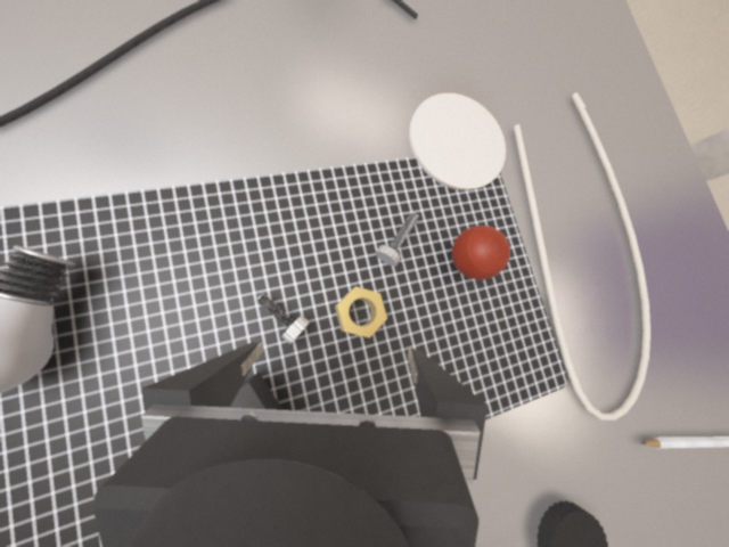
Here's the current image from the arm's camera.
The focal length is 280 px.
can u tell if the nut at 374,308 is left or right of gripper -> right
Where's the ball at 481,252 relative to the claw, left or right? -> right
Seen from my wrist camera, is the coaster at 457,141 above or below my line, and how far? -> 5.1 inches up
